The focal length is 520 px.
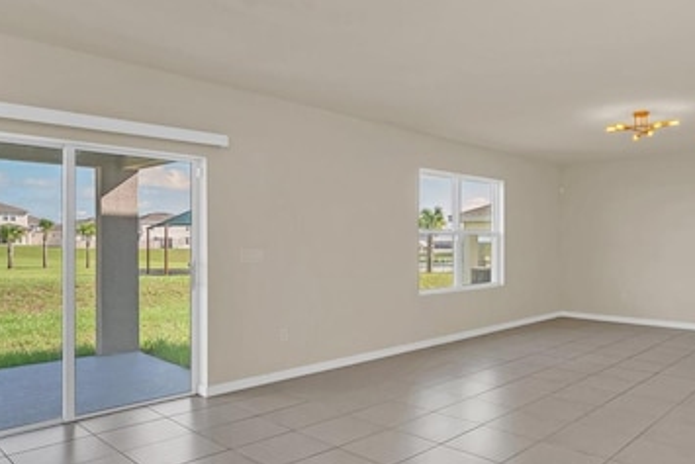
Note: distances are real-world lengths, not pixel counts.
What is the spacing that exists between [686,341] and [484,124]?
154 inches

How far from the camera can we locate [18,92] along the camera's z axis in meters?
4.09

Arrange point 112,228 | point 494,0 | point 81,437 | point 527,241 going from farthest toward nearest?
point 527,241 > point 112,228 > point 81,437 > point 494,0

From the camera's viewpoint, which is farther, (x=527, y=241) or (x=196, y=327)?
(x=527, y=241)

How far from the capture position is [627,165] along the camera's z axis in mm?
7749

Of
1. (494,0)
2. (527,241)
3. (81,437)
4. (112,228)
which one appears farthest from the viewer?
(527,241)

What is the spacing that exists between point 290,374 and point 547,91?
3648mm

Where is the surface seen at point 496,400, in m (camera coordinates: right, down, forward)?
(1.27, 1.43, 4.19)

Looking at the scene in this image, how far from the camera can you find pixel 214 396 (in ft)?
15.6

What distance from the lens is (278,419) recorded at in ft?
13.2

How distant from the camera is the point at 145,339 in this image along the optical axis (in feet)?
16.9

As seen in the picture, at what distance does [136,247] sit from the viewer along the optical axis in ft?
15.6

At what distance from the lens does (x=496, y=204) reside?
25.6 feet

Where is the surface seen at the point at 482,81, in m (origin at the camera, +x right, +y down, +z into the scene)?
(1.19, -1.29, 4.42)

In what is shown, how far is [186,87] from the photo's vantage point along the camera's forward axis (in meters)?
4.78

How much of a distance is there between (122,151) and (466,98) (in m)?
2.97

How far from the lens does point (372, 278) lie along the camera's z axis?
5994 mm

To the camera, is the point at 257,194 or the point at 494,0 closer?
the point at 494,0

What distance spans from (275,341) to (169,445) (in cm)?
162

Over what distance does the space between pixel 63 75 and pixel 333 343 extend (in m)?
3.25

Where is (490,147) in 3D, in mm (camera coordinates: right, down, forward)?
(2102, -1208, 7339)

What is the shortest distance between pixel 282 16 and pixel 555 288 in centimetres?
697

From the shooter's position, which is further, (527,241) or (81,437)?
(527,241)
